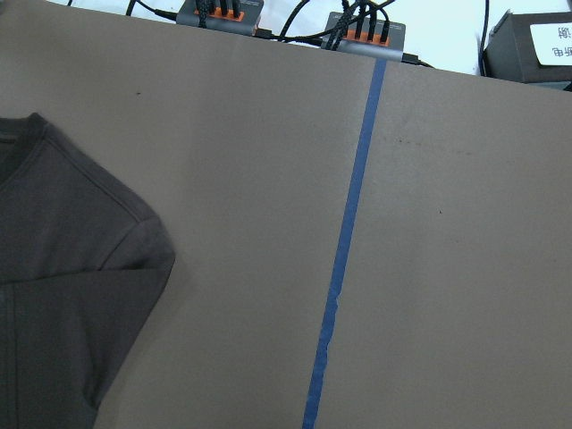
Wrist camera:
What's the range from the camera to the spot at column 363, row 380? Give it in inches. 12.9 inches
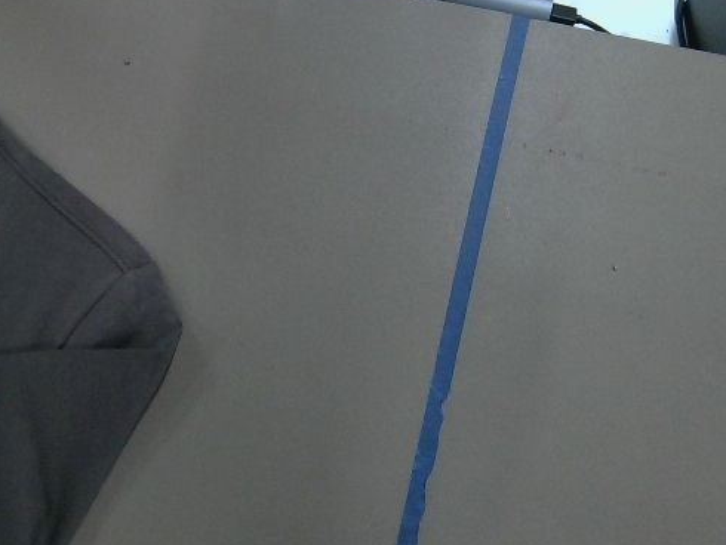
What's the range from the camera to the spot at column 129, row 311? Give it in inches. 14.2 inches
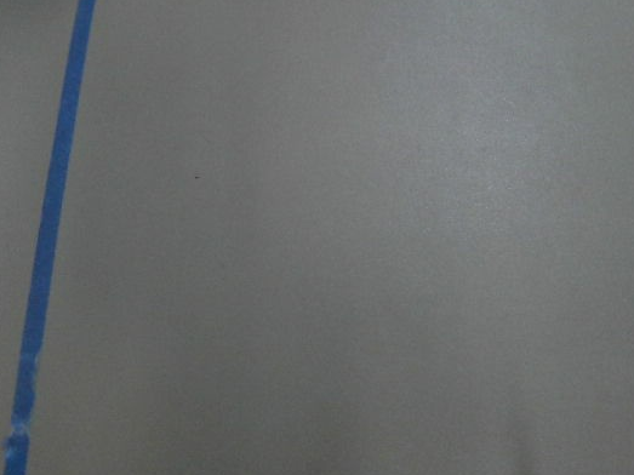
What's the range from the camera to the spot at column 52, row 433? Give it in inches. 10.4 inches
